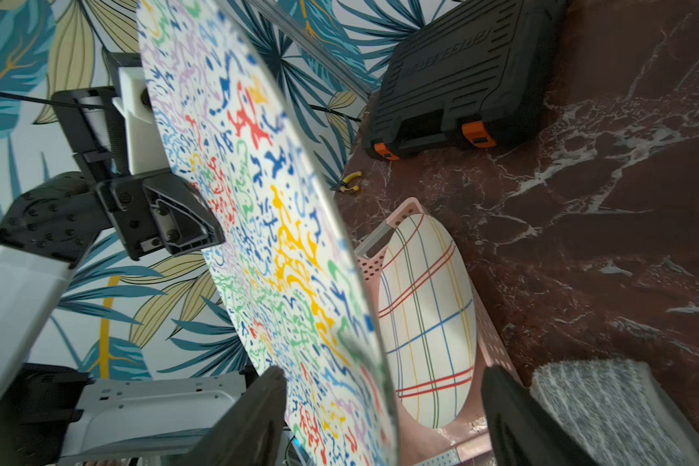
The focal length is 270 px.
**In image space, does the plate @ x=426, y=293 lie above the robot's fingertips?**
yes

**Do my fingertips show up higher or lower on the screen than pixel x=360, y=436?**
higher

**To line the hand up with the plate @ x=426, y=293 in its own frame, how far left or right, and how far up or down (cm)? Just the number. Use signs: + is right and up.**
5.6, -15.6

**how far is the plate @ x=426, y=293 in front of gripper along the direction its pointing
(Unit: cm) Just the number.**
22.8

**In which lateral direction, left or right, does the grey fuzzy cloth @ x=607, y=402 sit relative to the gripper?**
right

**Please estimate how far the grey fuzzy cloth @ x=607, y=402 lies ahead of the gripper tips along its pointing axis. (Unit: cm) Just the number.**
7.7

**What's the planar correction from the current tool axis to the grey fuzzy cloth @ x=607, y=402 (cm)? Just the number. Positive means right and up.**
18.2, -13.3

